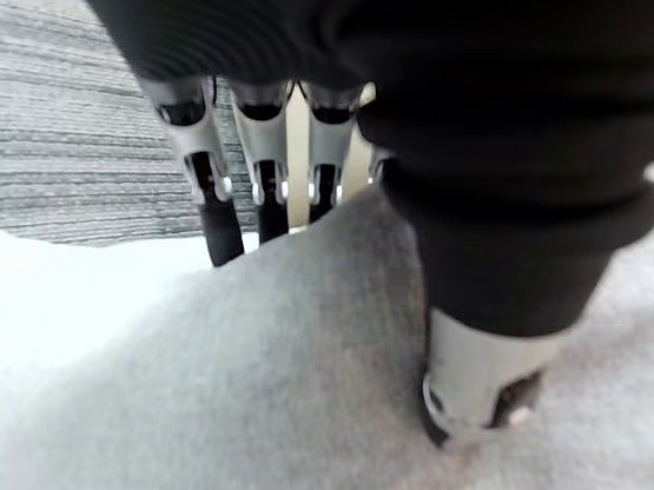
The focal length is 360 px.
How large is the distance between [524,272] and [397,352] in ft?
0.168

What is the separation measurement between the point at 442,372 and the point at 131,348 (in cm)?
11.0

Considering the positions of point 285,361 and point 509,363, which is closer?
point 509,363

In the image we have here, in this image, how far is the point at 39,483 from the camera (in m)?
0.107

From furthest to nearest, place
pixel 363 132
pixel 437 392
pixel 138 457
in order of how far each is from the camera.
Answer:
pixel 138 457, pixel 437 392, pixel 363 132

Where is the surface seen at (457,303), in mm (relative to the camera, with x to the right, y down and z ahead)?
(24, 11, 65)

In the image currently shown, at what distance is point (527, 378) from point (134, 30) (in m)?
0.103

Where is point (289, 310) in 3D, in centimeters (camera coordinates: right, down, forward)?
(-1.1, 2.0, 10.6)

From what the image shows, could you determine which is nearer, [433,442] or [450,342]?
[450,342]

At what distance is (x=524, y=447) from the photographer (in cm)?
9.4

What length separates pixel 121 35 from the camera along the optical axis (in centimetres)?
7.0

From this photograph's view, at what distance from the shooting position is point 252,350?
10.7cm

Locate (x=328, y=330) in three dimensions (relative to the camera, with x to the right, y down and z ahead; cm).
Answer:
(0.0, 2.5, 10.2)

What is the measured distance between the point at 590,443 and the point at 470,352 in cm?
4.9

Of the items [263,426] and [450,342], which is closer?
[450,342]

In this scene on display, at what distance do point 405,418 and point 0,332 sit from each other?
188mm

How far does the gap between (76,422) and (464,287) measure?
0.131 metres

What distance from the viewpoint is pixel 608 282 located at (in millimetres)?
99

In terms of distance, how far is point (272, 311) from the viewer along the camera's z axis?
108 mm

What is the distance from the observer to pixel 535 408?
93 mm

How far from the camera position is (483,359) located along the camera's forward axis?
71mm

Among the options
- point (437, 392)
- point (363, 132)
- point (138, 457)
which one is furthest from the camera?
point (138, 457)

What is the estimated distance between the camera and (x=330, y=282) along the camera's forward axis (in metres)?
0.107
